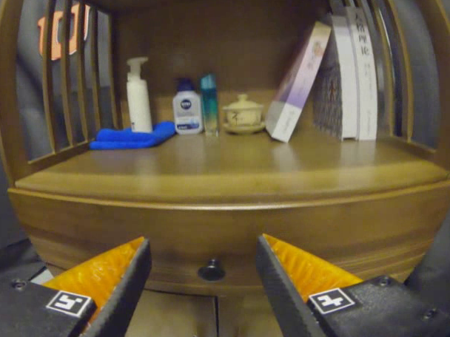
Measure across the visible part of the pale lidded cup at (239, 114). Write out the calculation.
Physical size ≈ 8.2 cm
Edges: (223, 114), (264, 114)
Size in the image = 264 − 223 = 41 px
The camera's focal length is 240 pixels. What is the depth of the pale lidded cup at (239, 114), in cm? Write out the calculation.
Distance = focal length × physical size / size in the image = 240 × 8.2 / 41 = 48.0 cm
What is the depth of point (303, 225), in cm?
18.0
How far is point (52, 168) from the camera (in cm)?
31.0
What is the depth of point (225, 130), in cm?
52.2
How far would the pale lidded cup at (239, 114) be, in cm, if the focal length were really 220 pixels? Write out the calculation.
Distance = focal length × physical size / size in the image = 220 × 8.2 / 41 = 44.0 cm
